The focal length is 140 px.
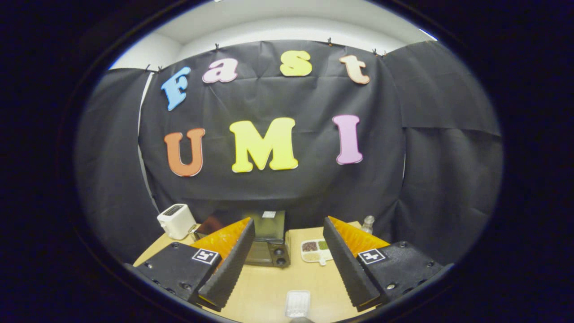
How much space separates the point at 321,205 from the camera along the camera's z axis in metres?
0.776

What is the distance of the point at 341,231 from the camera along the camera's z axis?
0.112 m

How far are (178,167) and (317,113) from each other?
0.894m

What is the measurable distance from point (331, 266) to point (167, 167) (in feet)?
3.538

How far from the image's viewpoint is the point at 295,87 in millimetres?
699

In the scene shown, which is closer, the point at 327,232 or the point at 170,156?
the point at 327,232

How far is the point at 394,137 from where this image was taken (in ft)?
2.448

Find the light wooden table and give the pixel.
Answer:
[269, 287]

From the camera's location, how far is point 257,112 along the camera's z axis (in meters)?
0.710

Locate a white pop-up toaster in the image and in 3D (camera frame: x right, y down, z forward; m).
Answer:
[176,220], at (-0.572, 0.328, 0.488)

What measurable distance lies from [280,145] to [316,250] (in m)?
0.604

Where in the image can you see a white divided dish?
(316,251)

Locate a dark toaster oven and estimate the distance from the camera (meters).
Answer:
[269, 242], 0.368 meters

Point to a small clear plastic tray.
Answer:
(297, 303)

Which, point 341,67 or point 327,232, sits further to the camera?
point 341,67

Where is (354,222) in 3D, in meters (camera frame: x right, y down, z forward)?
(0.362, 0.384, 0.705)

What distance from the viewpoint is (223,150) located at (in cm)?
71.6

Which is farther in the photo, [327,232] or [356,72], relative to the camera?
[356,72]

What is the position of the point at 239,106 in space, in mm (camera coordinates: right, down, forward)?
(-281, -361, 695)

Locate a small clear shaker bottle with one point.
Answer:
(367, 224)

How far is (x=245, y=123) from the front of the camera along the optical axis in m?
0.714

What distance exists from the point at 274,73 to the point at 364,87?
0.567 metres

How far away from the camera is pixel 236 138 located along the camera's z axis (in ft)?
2.360
